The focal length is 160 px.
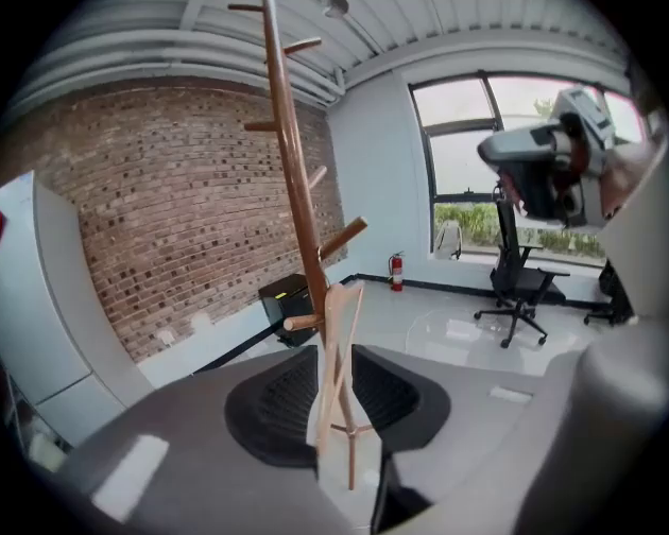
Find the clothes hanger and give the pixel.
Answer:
(331, 352)

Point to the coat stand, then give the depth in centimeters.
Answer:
(295, 187), 20.6 centimeters

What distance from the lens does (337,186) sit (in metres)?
2.078

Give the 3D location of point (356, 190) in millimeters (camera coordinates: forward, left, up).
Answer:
(2001, -292, 1030)

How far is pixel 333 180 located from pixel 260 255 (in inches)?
55.79

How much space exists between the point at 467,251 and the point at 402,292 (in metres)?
0.980

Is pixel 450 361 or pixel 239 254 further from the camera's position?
pixel 239 254

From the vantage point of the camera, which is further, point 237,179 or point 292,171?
point 237,179

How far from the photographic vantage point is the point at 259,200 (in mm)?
1287

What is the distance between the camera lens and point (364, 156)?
175.9 centimetres

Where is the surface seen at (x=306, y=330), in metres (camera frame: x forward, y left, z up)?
(1.305, 0.240, -0.542)

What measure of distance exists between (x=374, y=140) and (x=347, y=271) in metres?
1.792

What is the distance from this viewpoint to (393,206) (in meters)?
1.799

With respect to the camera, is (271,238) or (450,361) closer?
(450,361)

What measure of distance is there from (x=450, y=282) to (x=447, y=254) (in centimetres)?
34.2

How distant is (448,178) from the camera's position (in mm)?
1493

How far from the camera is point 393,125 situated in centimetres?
141.0

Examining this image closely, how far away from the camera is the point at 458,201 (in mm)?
1515

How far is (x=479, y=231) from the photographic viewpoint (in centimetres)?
148.9
